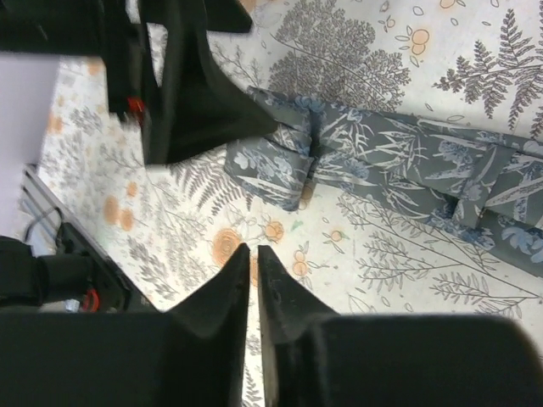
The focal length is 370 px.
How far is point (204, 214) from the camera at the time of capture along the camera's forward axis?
14.34 inches

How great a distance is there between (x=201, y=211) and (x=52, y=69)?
1.549 feet

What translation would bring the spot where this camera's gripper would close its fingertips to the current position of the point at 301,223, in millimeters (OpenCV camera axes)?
(31, -4, 147)

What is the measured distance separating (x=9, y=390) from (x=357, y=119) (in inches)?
9.85

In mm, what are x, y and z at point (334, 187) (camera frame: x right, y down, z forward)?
(47, -12, 280)

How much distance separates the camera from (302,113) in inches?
10.14

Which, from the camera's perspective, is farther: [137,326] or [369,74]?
[369,74]

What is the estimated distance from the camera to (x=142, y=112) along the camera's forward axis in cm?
19.4

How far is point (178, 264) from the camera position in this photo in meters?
0.39

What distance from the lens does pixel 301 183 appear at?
0.28m

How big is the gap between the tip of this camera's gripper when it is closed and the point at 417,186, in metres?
0.13

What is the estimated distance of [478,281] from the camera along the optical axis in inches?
8.70

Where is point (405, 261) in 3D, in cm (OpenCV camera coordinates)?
(8.8, 3.9, 24.7)

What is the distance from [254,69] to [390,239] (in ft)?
0.63

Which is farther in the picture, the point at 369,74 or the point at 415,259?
the point at 369,74

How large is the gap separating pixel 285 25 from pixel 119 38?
0.625 ft

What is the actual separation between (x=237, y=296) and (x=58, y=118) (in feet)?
2.02

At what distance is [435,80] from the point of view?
0.785ft

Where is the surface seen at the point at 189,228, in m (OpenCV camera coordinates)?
(-0.085, 0.026, 0.376)

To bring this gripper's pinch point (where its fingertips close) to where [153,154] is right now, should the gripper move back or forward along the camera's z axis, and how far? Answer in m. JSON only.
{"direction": "forward", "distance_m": 0.037}

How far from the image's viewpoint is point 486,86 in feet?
0.73

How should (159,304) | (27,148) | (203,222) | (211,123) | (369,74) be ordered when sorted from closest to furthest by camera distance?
(211,123) → (369,74) → (203,222) → (159,304) → (27,148)

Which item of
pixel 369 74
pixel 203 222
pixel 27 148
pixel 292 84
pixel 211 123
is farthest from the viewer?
pixel 27 148

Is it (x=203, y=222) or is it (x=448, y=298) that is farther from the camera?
(x=203, y=222)

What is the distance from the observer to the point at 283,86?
1.021ft

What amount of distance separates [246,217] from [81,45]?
199 mm

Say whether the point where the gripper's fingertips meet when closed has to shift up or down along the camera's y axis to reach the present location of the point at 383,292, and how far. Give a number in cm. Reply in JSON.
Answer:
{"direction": "down", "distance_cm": 4.2}
